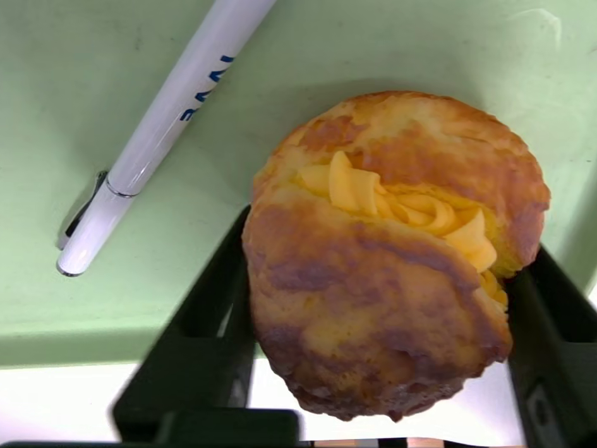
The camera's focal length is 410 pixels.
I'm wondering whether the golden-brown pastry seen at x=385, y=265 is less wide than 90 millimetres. yep
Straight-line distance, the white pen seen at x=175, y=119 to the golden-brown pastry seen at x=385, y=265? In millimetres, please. ~61 millimetres
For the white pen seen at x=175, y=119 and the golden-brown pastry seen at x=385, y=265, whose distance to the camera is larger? The white pen, it's more distant.
